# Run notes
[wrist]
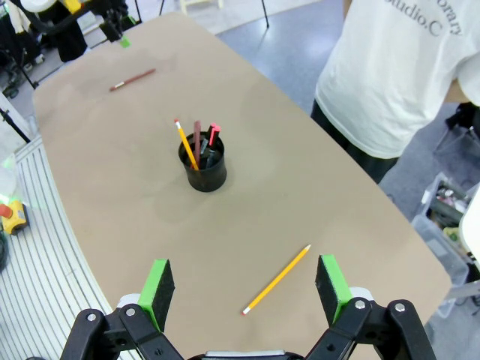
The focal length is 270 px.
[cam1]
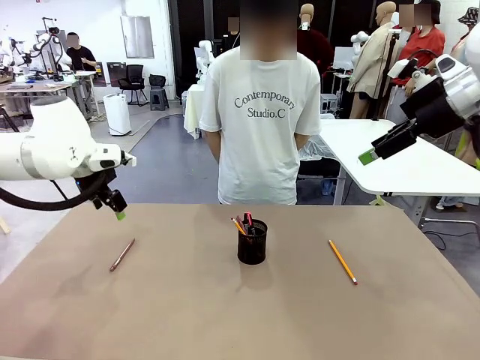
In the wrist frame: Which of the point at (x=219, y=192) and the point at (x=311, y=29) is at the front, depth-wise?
point at (x=219, y=192)

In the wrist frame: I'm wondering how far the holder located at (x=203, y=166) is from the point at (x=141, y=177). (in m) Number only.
0.154

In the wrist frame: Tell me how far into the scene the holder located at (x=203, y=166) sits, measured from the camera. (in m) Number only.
0.518

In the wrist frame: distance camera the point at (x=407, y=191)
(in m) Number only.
1.570

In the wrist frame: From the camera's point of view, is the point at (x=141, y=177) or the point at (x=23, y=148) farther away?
point at (x=23, y=148)

